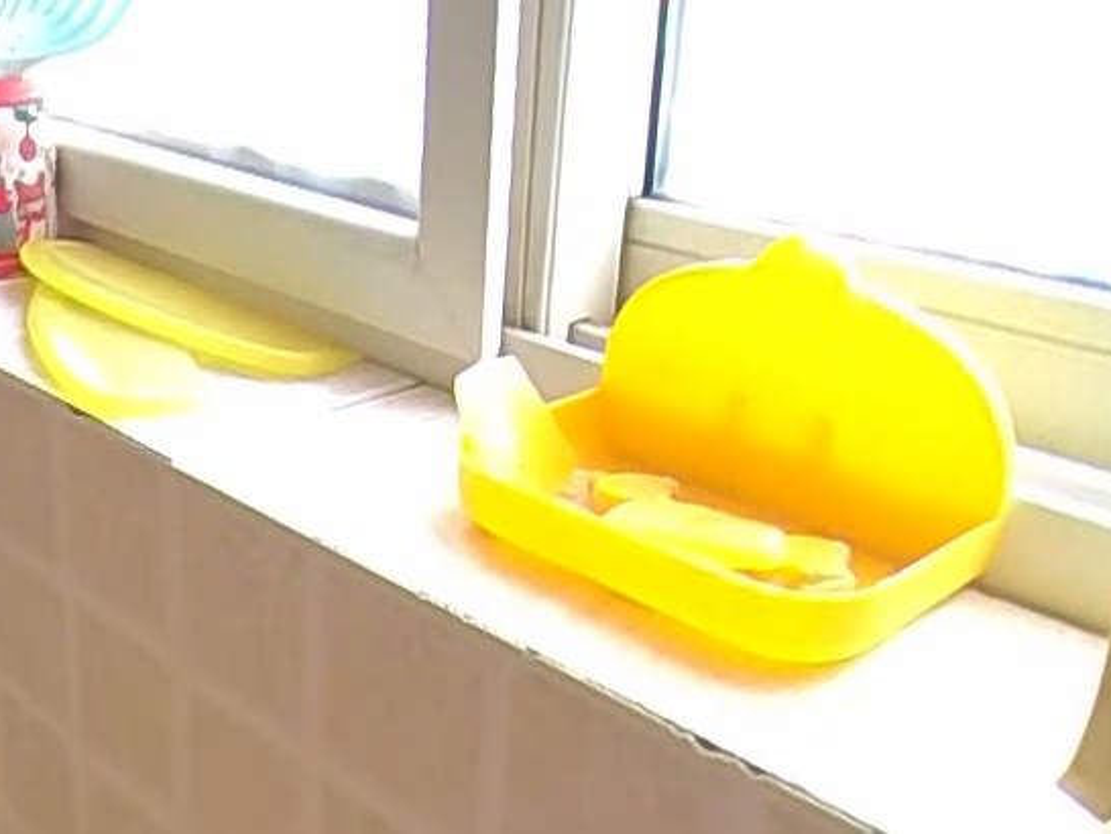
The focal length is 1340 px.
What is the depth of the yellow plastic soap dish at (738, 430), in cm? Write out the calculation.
Edges: (459, 441), (1016, 444)
Physical size ≈ 16.1 cm
Size in the image = sqrt((1016 - 459)^2 + (444 - 441)^2) = 557 px
Depth = focal length * physical size / size in the image = 1340 * 16.1 / 557 = 38.7 cm
